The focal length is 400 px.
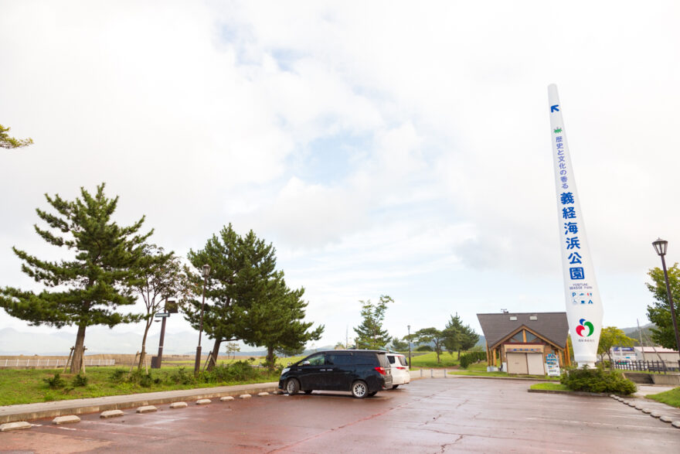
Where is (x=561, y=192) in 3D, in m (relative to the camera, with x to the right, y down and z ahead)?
(13.80, -2.17, 24.64)

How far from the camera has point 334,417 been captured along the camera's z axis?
10070 millimetres

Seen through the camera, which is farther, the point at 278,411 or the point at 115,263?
the point at 115,263

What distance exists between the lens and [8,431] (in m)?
7.89

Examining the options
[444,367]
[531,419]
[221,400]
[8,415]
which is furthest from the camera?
[444,367]

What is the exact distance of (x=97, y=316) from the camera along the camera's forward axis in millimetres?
17016

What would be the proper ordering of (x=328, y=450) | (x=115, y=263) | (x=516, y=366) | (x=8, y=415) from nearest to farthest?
1. (x=328, y=450)
2. (x=8, y=415)
3. (x=115, y=263)
4. (x=516, y=366)

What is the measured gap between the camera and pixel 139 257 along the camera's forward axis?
18688 mm

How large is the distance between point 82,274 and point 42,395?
19.9ft

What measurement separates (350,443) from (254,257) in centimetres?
1920

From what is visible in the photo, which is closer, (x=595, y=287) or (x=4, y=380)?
(x=4, y=380)

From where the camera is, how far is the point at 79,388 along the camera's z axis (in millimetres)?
13727

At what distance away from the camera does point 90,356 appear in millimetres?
37844

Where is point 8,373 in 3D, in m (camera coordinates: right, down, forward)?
(-13.83, 6.12, 16.47)

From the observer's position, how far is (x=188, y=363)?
41.1m

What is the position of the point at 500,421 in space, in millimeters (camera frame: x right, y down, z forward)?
(4080, 4935, 10055)

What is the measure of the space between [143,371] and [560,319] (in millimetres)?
44515

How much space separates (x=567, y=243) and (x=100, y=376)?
2570 cm

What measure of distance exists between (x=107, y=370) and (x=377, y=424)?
57.7ft

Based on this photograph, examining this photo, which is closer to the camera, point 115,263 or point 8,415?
point 8,415

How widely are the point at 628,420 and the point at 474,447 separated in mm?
6797

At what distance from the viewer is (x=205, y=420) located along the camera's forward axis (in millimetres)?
9539

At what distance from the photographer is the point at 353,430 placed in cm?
827
